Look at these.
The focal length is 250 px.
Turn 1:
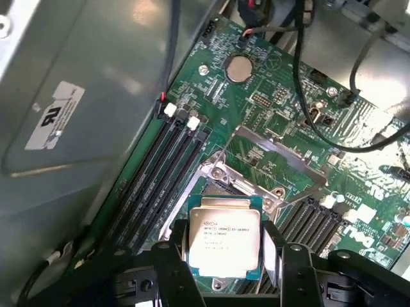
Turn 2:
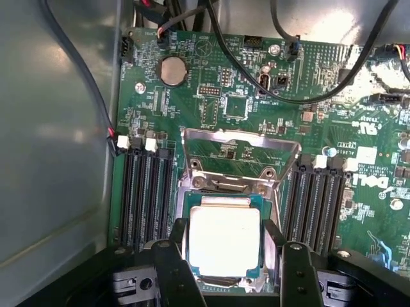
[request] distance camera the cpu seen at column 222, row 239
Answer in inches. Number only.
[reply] 5.5
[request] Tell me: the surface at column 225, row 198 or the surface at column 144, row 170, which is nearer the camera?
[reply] surface at column 225, row 198
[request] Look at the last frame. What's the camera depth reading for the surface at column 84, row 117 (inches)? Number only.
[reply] 6.1
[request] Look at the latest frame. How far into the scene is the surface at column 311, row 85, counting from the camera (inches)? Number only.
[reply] 7.0
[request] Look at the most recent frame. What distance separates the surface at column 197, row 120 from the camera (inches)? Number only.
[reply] 7.4
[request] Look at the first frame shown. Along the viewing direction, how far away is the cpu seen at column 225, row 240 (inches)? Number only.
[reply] 5.4
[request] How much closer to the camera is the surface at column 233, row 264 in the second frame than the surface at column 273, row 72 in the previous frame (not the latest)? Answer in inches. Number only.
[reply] 2.4
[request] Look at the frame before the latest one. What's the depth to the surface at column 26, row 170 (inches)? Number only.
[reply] 4.0
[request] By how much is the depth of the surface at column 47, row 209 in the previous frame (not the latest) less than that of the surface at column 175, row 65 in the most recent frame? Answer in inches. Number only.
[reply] 1.6
